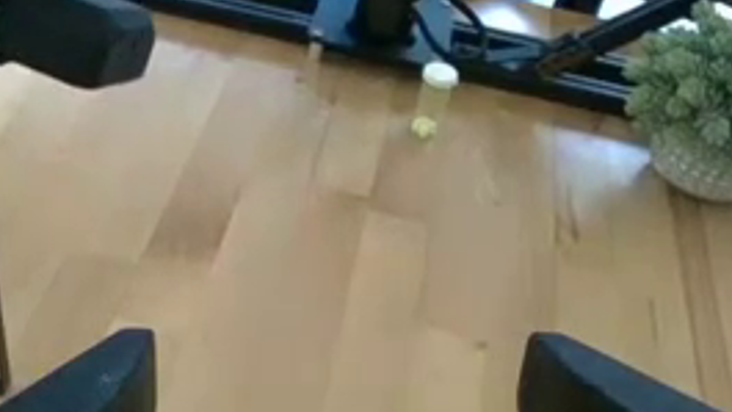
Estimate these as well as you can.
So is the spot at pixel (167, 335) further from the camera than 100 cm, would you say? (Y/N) N
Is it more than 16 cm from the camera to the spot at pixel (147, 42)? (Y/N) Y
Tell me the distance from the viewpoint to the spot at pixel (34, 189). 63.4 cm
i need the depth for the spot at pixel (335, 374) 55.8 cm
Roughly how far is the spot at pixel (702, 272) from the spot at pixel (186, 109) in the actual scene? 42.8 cm
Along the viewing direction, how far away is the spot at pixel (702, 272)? 71.3 cm
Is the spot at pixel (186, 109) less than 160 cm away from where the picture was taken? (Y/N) Y
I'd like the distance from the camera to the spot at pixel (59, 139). 68.2 cm
